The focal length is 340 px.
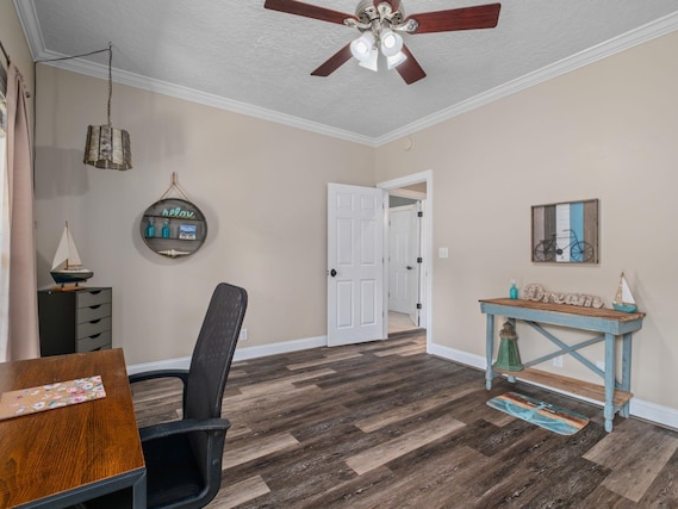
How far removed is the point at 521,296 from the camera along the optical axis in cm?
315

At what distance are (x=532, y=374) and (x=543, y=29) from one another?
2.71 meters

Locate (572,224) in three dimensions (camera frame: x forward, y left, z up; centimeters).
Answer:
(284, -197, 25)

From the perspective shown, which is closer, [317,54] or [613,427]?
[613,427]

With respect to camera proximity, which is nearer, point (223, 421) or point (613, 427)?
point (223, 421)

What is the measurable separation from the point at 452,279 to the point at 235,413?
2.56 m

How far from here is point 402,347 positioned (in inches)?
176

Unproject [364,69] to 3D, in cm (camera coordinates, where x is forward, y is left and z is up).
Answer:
(308, -23, 165)

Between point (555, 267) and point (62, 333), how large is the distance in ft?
13.2

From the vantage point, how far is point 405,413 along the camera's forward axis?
2.62 metres

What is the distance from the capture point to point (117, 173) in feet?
10.7

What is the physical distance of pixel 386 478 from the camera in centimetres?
187

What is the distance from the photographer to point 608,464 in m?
1.95

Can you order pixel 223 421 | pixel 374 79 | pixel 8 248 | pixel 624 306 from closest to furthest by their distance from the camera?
pixel 223 421
pixel 8 248
pixel 624 306
pixel 374 79

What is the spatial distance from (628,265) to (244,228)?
3.55m

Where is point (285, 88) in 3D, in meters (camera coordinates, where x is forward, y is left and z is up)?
(3.48, 0.53, 1.67)

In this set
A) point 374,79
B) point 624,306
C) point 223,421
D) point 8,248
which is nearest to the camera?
point 223,421

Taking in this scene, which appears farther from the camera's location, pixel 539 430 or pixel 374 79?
pixel 374 79

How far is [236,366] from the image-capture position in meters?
3.69

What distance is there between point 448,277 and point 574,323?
5.03 ft

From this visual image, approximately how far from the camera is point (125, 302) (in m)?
3.29

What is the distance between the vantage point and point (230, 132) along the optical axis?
3843 mm

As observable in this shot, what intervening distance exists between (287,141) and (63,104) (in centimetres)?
211
